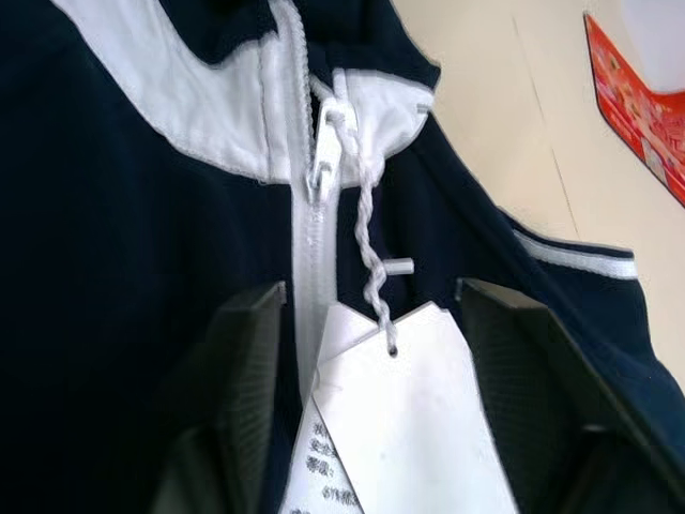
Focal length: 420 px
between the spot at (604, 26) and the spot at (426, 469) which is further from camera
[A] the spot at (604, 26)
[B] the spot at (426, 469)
[A]
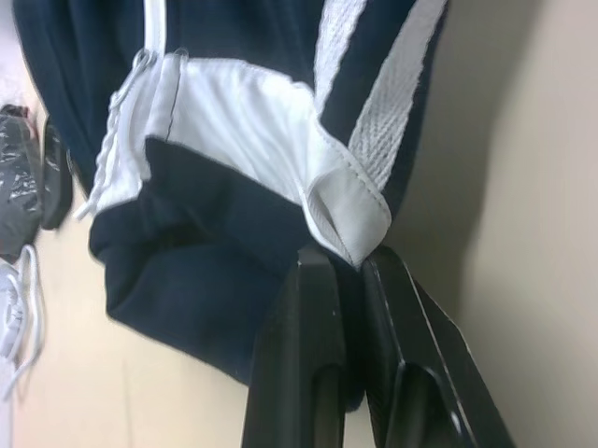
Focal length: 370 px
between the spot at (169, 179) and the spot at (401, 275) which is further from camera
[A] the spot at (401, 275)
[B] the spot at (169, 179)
[B]
